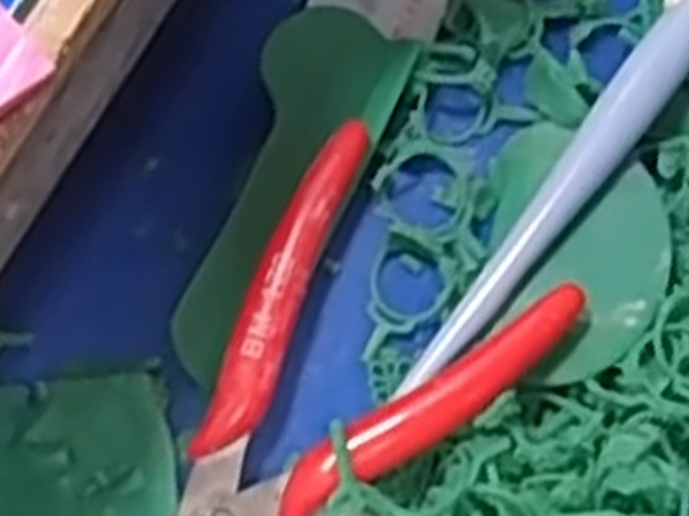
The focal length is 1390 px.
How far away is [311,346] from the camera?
1.192 ft

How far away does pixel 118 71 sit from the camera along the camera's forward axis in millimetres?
287

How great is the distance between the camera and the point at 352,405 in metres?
0.36

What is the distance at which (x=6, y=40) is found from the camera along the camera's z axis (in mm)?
237

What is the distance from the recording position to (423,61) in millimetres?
373

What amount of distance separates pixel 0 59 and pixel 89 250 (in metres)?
0.13

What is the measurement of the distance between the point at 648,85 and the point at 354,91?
78 millimetres

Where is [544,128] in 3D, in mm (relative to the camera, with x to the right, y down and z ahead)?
(54, -35, 376)

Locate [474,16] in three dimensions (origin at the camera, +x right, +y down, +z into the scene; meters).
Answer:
(0.036, -0.066, 0.381)

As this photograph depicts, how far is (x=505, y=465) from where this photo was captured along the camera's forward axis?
346 millimetres

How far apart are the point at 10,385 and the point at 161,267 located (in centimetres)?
4.9

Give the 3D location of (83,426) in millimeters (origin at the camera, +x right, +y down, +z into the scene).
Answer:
(-64, 41, 341)

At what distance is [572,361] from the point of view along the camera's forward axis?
0.35 metres

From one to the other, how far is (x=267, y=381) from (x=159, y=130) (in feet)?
0.25

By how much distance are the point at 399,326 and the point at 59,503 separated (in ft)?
0.32

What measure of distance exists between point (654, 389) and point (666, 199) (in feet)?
0.17

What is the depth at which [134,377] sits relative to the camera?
1.126 ft

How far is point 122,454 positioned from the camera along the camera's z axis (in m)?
0.34
